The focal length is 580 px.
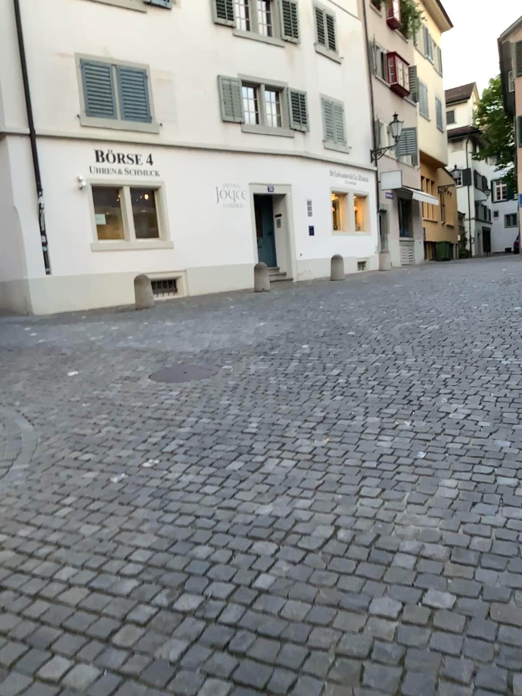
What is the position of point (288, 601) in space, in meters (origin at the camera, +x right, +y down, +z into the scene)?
(0.11, 0.98, 2.19)

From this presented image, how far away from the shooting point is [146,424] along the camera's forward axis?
4.58 m

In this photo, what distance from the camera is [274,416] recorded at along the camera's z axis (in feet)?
14.7

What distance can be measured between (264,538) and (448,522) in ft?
2.77

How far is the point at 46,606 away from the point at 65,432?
2357 millimetres

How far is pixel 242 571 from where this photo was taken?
2.42 m

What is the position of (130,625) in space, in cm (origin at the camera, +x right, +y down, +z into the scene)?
(-48, 106, 215)

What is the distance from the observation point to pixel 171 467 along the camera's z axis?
11.9 feet

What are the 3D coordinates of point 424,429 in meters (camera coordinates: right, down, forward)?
(1.08, 0.59, 3.82)

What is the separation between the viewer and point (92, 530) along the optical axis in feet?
9.53

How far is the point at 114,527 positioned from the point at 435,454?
1.85 metres

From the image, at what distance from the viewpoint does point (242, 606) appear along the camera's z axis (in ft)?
7.19

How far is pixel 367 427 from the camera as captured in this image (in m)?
3.99

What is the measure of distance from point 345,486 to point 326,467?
0.29m

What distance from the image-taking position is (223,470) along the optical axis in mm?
3498

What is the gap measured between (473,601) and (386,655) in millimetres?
432

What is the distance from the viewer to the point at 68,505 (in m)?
3.21

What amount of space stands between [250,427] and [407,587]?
2.19m
